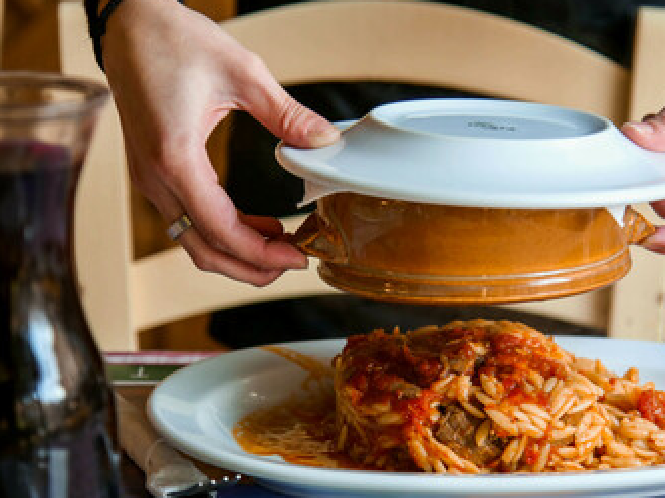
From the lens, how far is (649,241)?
0.84 metres

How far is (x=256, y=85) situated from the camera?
0.76 m

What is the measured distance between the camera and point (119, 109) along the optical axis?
852mm

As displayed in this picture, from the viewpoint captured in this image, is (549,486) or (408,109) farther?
(408,109)

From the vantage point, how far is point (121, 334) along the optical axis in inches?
42.9

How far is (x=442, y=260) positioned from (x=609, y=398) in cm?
15

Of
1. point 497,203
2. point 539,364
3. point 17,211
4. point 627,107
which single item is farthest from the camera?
point 627,107

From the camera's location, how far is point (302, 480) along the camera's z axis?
621mm

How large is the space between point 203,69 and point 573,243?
264 mm

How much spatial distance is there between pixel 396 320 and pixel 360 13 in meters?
0.33

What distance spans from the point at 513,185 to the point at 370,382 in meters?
0.16

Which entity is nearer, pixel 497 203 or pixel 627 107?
pixel 497 203

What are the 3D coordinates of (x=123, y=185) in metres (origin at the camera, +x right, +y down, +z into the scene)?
(-0.18, -0.05, 1.09)

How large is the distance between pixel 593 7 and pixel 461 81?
8.8 inches

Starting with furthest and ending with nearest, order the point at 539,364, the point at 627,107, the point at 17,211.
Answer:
the point at 627,107
the point at 539,364
the point at 17,211

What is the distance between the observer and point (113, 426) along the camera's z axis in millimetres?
500

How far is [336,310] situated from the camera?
49.5 inches

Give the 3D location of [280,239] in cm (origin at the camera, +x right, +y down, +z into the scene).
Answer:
(-3, -1, 80)

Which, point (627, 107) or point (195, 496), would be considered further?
point (627, 107)

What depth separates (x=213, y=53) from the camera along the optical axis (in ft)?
2.56

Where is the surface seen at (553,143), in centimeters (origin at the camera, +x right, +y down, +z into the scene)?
(11, -5, 64)

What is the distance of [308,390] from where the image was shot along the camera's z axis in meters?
0.81
